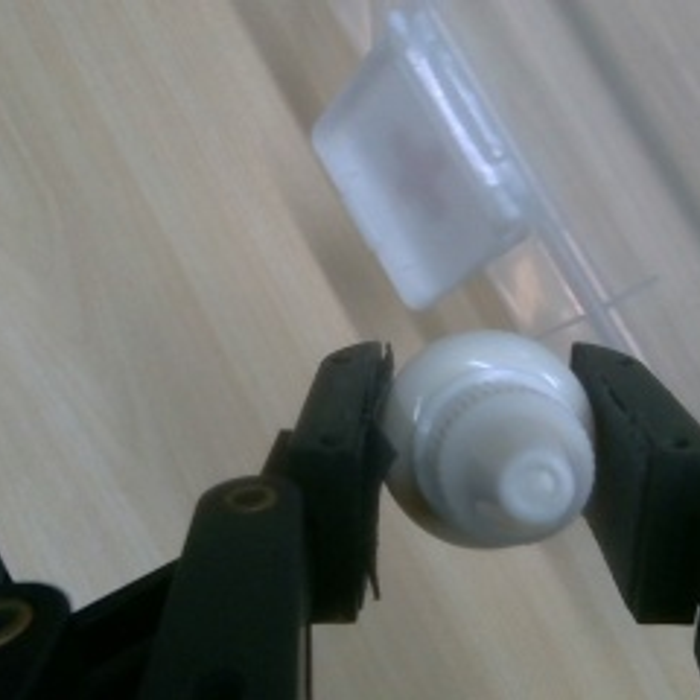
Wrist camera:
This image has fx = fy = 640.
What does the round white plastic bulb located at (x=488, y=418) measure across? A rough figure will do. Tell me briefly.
The true width of the round white plastic bulb located at (x=488, y=418) is 0.03 m.

